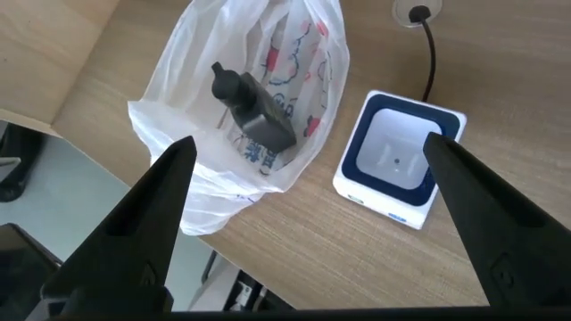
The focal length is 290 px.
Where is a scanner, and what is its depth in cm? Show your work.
Pixel: (402, 156)
Edge pixels: (374, 210), (420, 101)
Apparent size = sqrt((420 - 374)^2 + (210 - 101)^2) = 118 px
Actual size: about 11.7 cm
Distance from the camera = focal length * actual size / apparent size = 290 * 11.7 / 118 = 28.8 cm
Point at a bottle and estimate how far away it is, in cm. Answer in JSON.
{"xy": [254, 112], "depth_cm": 30.3}
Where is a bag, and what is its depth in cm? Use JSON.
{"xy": [205, 178], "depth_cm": 31.3}
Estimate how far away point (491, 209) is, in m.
0.079
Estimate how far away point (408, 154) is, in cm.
27.6
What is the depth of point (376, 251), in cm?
31.9
